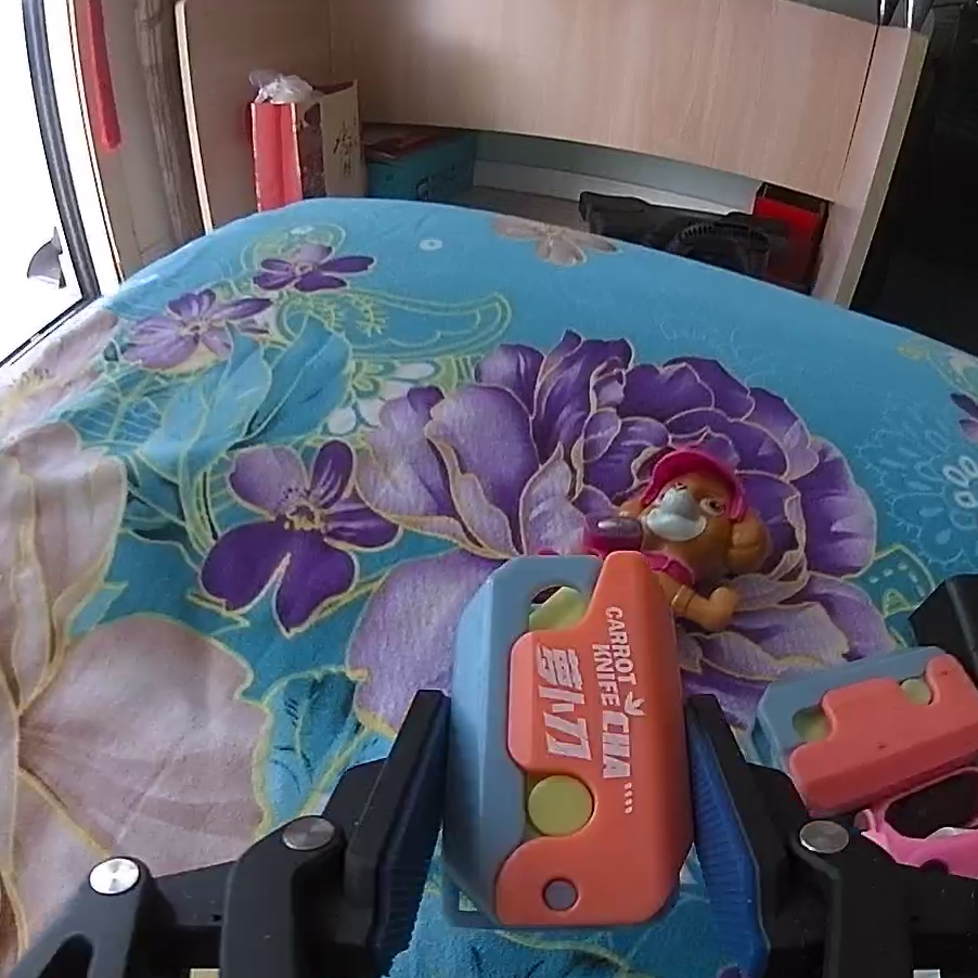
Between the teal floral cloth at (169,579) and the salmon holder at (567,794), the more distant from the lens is the teal floral cloth.
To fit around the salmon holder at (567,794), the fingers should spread 38 mm.
